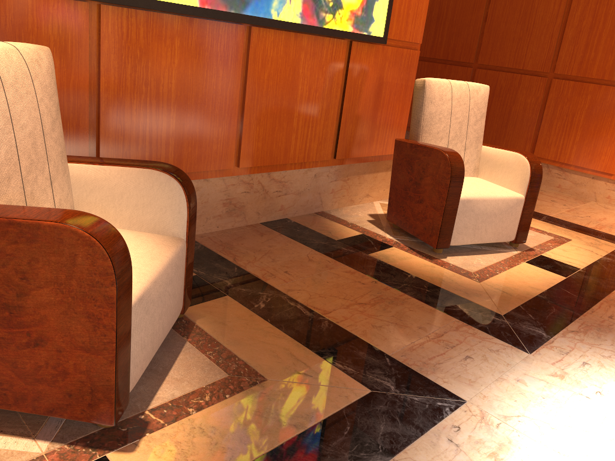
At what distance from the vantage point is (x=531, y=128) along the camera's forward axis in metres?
5.26

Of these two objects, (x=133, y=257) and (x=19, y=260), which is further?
(x=133, y=257)

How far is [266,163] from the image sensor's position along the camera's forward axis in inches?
122

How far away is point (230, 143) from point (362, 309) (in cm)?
116

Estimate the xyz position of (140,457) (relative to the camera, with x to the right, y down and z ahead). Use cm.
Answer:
(-43, 64, 138)

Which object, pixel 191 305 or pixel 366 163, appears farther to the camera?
pixel 366 163

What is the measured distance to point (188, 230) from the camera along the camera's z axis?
192cm

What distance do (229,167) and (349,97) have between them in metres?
1.00

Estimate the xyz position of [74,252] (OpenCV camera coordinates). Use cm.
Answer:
(-55, 10, 127)

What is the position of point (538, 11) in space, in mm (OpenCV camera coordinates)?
(2200, -1888, 5070)

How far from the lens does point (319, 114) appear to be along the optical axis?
328 cm

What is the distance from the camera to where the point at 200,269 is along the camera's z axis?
2512mm

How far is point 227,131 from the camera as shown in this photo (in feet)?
9.26

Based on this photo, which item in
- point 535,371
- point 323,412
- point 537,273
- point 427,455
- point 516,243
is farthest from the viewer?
point 516,243

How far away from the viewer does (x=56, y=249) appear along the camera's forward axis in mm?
1270

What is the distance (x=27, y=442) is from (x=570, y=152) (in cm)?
499

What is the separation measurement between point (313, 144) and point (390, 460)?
2.15 meters

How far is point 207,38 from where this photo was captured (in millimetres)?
2576

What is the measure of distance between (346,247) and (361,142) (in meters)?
0.93

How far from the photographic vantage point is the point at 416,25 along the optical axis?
370cm

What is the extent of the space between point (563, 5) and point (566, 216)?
2060mm

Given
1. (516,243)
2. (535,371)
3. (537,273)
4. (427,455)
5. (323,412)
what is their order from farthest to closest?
(516,243) → (537,273) → (535,371) → (323,412) → (427,455)

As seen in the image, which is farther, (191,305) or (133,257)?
(191,305)
